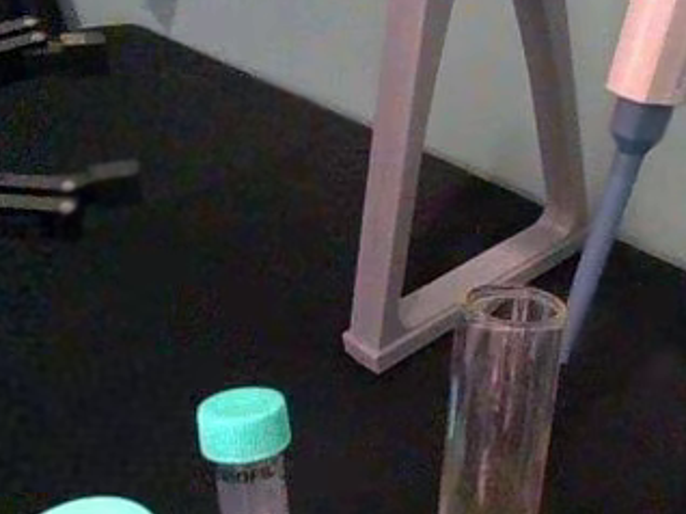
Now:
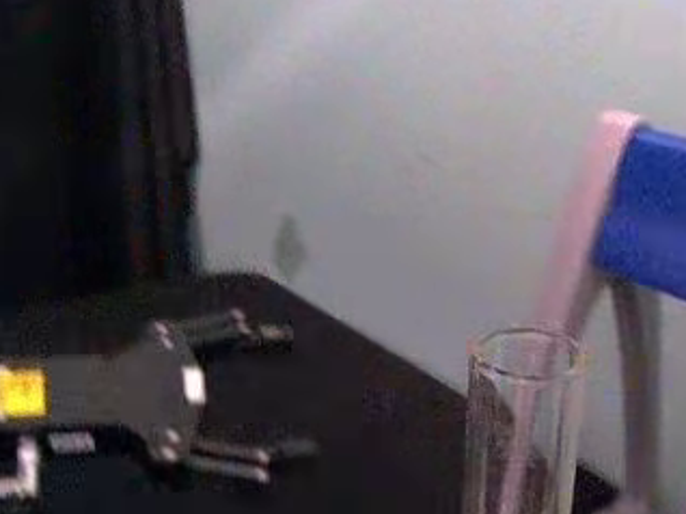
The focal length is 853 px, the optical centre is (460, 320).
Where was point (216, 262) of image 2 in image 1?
[87, 17]
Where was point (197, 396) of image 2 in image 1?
out of view
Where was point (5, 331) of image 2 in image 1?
out of view
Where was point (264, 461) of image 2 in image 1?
[68, 188]
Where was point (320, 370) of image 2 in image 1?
[205, 118]
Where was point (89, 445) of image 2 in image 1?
out of view
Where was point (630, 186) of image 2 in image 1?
out of view
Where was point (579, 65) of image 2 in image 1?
out of view
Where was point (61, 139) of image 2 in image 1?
out of view
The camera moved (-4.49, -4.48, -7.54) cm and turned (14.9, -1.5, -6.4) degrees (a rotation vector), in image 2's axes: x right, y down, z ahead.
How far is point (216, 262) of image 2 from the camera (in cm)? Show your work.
In image 1: (87, 17)
Lens distortion: small
Corrected for the turn = (87, 17) rotated by (-14.9, 1.5, 6.4) degrees = (156, 217)
Parallax in x = 156 − 216 = -60 px
Pixels from centre = 156 − 460 = -304 px
Depth = (focal length × move right − pixels from centre × move ahead) ÷ parallax = (853 × (-4.49) − (-304) × (-7.54)) ÷ (-60) = (-3829.97 − 2292.16) ÷ (-60) = -6122.13 ÷ (-60) = 102.0 cm
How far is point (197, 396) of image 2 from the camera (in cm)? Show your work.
In image 1: out of view, so can't triangulate
Depth ≈ 40.8 cm
